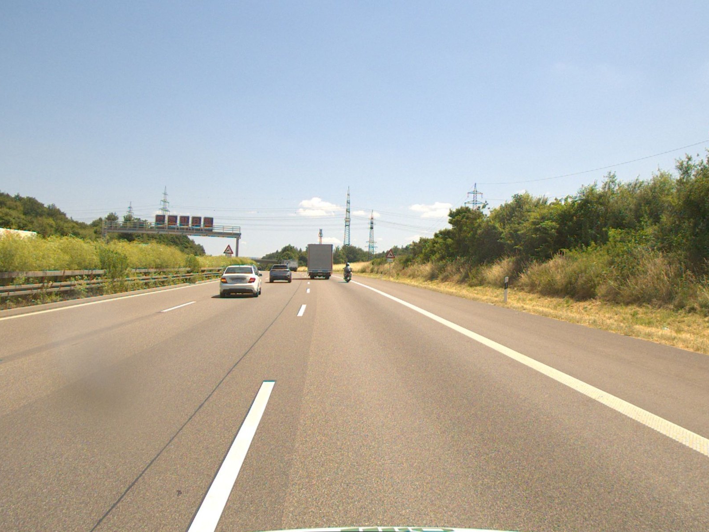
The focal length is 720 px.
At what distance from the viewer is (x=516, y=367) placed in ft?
35.7

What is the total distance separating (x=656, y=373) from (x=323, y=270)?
6302cm

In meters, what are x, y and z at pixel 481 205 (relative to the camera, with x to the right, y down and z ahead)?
(10.27, -4.67, 57.70)

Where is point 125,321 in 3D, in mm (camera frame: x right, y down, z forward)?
(-6168, 1430, 19309)

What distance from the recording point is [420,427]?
6840mm

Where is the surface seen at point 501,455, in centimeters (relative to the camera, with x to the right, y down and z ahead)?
(119, 146, 579)

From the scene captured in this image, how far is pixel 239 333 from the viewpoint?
16185mm

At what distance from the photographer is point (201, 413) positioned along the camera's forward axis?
739cm

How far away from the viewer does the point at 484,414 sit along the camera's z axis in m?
7.52

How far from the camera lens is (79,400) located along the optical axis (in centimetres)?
825

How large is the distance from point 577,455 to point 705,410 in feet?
9.10

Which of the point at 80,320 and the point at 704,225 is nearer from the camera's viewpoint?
the point at 80,320

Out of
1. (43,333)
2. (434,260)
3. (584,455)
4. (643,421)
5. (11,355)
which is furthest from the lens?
(434,260)

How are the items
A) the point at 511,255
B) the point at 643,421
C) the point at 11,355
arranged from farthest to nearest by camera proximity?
1. the point at 511,255
2. the point at 11,355
3. the point at 643,421

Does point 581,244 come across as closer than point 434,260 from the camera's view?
Yes

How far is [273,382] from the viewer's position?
30.3 feet

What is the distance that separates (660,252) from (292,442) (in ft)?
74.6

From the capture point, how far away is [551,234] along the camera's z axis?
37.6m

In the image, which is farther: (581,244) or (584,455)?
(581,244)

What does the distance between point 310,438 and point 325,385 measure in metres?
2.75

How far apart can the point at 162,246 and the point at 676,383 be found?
4104 centimetres

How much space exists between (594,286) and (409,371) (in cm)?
1904

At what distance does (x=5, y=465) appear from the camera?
5.50 metres
